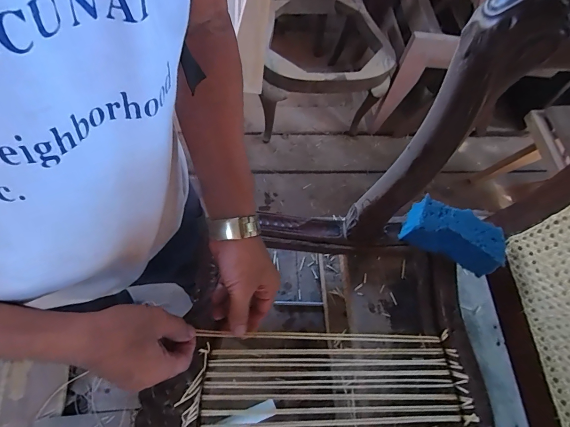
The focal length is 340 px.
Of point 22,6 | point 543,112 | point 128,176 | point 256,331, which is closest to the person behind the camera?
point 22,6

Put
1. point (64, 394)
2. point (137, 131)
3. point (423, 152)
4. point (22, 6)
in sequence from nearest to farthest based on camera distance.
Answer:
point (22, 6) → point (137, 131) → point (423, 152) → point (64, 394)

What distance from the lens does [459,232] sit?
498 mm

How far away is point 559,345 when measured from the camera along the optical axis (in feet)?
1.474

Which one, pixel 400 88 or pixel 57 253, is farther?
pixel 400 88

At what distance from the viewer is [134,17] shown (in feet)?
0.535

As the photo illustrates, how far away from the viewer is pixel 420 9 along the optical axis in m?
1.284

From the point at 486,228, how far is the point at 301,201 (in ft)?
3.346

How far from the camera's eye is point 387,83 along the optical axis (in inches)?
53.09

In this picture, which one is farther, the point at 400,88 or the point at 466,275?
the point at 400,88

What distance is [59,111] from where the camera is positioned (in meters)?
0.176

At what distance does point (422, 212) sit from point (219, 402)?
0.383 metres

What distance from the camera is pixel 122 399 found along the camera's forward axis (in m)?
1.107

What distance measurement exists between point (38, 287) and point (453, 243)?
51.8 cm

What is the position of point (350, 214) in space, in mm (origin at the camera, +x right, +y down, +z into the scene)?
(95, 3, 500)

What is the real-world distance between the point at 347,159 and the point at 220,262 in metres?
1.332

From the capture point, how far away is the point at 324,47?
1795mm

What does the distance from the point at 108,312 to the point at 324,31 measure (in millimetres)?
1827

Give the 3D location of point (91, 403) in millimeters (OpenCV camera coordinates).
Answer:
(-651, 639, 1095)

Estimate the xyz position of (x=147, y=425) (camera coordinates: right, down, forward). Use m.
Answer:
(-0.160, 0.248, 0.381)

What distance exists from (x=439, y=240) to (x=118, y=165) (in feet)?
1.457

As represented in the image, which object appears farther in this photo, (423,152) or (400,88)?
(400,88)

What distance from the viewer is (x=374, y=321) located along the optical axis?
0.506m
